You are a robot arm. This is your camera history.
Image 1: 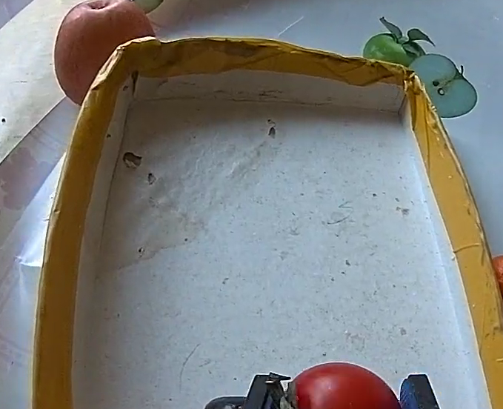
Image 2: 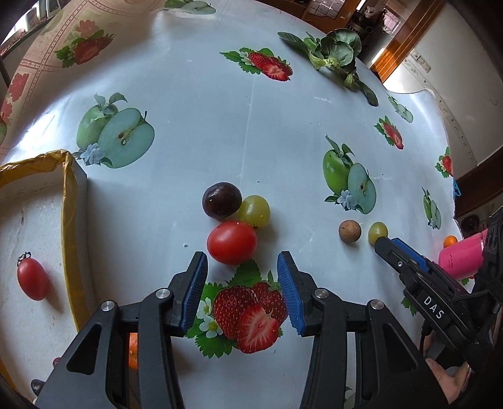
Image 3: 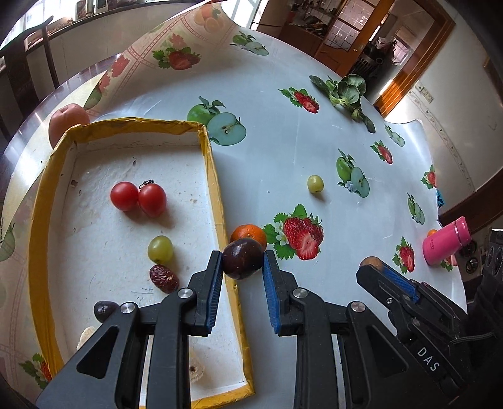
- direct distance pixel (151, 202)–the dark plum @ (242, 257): 4 in
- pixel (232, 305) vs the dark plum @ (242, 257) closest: the dark plum @ (242, 257)
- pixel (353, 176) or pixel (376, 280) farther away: pixel (353, 176)
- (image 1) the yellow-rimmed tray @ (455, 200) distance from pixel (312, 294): 4 in
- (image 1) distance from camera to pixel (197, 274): 9 in
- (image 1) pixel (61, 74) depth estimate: 11 in
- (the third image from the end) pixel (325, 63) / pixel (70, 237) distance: 7 in
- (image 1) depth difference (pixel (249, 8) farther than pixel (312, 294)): 5 in
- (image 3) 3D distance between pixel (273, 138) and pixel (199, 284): 10 in
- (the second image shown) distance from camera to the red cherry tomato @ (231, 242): 5 in
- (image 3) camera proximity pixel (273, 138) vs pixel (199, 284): pixel (199, 284)
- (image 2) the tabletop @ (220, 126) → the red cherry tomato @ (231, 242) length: 4 in
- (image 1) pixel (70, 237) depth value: 7 in
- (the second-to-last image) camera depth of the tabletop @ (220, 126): 6 in
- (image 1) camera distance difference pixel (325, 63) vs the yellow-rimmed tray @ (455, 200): 2 in
